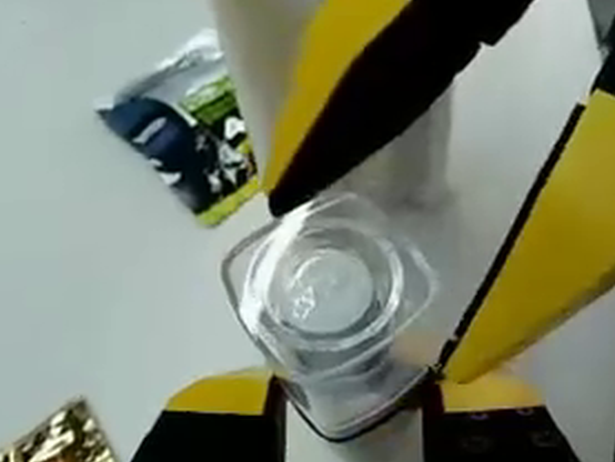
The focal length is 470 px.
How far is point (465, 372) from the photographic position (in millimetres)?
62

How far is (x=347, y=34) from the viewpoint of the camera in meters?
0.078

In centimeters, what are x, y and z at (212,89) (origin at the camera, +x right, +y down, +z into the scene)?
(-6.4, -9.1, 29.7)

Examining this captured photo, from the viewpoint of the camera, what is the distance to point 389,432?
0.540ft

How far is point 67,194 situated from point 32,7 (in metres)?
0.402

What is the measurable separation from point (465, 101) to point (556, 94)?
6.2 centimetres

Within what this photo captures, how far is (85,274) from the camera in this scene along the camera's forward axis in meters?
0.227

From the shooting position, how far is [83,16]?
0.428 metres

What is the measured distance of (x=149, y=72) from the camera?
328 millimetres

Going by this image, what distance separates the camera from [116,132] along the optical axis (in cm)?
28.5

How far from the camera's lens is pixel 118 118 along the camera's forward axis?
0.961 feet

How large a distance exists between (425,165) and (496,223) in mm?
47

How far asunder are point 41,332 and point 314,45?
206 millimetres

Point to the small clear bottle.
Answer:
(334,312)

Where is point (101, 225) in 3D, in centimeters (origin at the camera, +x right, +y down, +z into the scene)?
(-11.5, 0.0, 24.5)

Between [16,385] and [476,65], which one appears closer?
[16,385]

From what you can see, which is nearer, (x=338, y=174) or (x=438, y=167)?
(x=338, y=174)

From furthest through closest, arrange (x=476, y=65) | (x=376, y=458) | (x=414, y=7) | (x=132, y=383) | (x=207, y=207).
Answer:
(x=476, y=65) > (x=207, y=207) > (x=132, y=383) > (x=376, y=458) > (x=414, y=7)
